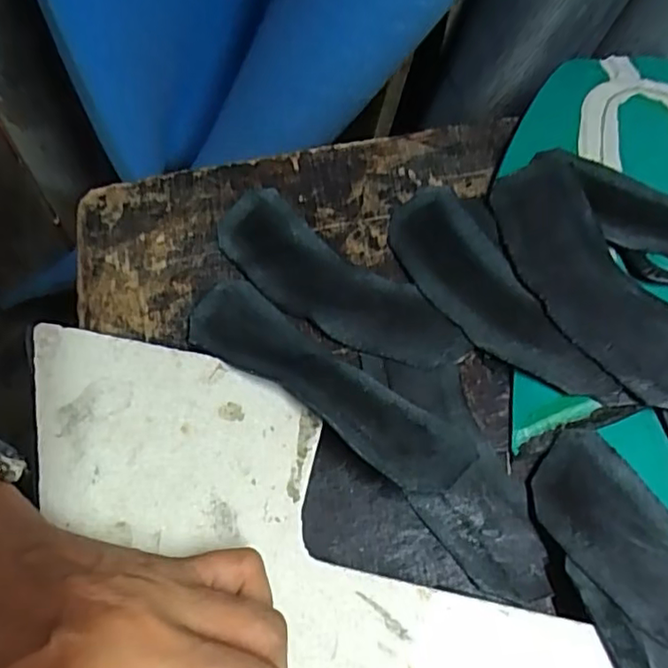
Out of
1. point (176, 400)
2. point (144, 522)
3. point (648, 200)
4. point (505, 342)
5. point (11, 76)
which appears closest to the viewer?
point (144, 522)

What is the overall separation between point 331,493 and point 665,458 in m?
0.15

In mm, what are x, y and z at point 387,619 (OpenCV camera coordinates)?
(20, 109, 223)

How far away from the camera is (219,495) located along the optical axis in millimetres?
245

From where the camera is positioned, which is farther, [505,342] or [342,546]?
[505,342]

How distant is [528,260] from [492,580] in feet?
0.52

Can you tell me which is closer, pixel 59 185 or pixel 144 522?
pixel 144 522

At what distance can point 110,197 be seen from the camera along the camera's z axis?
352mm

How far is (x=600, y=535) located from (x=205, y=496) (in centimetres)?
16.2

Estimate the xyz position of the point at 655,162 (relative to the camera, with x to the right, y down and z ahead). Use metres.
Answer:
(0.177, -0.094, 0.347)

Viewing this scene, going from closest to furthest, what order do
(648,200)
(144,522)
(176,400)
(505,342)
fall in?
(144,522), (176,400), (505,342), (648,200)

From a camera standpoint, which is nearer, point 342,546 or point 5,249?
point 342,546

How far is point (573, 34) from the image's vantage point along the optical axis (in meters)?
0.45

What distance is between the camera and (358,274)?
1.066 ft

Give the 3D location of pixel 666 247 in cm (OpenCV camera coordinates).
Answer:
(16.5, -4.2, 30.8)

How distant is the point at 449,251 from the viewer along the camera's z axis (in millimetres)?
325

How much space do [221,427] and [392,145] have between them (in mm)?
208

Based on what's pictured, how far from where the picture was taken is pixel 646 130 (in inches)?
14.33

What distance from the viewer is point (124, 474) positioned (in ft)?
0.82

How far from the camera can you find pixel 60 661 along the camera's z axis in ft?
0.52

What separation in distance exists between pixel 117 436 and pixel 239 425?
0.05 m

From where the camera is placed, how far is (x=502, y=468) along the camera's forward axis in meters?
0.27

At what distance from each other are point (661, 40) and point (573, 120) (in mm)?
109
